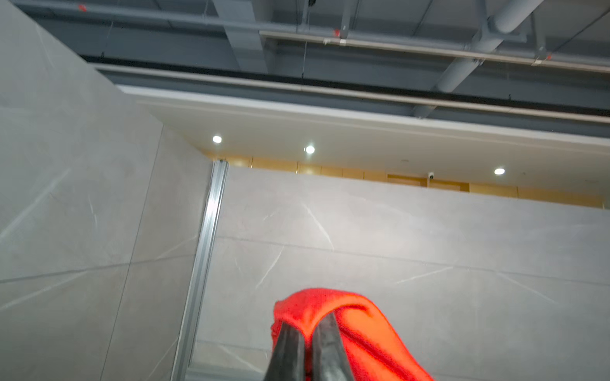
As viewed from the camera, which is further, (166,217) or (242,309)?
(242,309)

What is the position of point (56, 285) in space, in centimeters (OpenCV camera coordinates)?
(-31.1, 10.9, 34.2)

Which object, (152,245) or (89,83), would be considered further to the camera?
(152,245)

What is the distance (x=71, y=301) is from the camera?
1.206ft

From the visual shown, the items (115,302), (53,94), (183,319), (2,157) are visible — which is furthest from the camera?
(183,319)

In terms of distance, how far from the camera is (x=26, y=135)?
28.0cm

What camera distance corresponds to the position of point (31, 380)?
0.33 meters

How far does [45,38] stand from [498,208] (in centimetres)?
101.4

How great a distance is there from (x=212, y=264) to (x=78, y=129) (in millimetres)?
501

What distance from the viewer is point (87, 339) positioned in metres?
0.41

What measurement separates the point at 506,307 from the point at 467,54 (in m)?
1.72

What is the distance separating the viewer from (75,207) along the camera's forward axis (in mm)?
352

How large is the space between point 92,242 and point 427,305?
761 millimetres

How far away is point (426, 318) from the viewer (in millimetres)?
730

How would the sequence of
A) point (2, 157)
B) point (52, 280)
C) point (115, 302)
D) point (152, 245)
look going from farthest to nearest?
point (152, 245) → point (115, 302) → point (52, 280) → point (2, 157)

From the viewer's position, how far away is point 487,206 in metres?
0.77

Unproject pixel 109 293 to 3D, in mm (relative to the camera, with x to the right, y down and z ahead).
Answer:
(-311, 151, 434)

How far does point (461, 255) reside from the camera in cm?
75.1

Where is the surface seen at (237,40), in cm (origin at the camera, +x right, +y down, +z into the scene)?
(-56.2, -117.9, 210.4)

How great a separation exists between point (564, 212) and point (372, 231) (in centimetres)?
58.1

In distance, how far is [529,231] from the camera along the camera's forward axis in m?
0.76

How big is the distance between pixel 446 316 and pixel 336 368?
812 mm
